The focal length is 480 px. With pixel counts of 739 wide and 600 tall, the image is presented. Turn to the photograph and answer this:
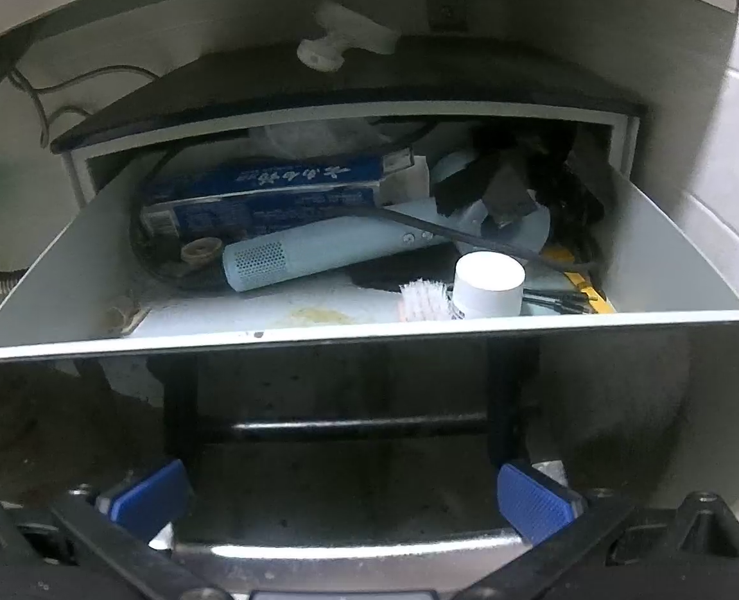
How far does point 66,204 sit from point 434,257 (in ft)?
2.483

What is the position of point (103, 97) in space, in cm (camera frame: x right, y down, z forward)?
(-43.8, -35.3, 66.6)

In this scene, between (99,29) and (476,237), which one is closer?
(476,237)

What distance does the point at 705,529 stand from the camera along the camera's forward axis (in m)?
0.070

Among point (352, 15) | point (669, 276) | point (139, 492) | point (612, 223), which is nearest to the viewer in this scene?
point (139, 492)

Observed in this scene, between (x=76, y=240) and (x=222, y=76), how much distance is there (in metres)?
0.223

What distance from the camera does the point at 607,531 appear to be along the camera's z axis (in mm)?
70

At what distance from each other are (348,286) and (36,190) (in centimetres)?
75.1

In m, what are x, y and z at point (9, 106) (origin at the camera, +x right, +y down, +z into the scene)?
(-0.634, -0.371, 0.628)

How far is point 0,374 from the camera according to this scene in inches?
3.90

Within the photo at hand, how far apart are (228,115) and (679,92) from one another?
1.083ft

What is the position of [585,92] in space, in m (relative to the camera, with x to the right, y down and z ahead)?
(0.170, -0.167, 0.326)

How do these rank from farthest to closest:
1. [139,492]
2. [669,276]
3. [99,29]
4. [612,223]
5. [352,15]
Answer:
1. [99,29]
2. [352,15]
3. [612,223]
4. [669,276]
5. [139,492]

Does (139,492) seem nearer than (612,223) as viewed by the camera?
Yes

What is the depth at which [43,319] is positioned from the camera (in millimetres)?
250

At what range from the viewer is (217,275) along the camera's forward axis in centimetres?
37.1

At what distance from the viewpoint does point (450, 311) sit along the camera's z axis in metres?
0.313

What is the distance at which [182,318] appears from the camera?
34.7cm

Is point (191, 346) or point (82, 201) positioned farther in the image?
point (82, 201)

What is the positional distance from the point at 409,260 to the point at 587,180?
0.148m

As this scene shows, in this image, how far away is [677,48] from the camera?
267 mm

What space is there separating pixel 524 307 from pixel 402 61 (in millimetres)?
244

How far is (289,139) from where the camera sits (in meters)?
0.365
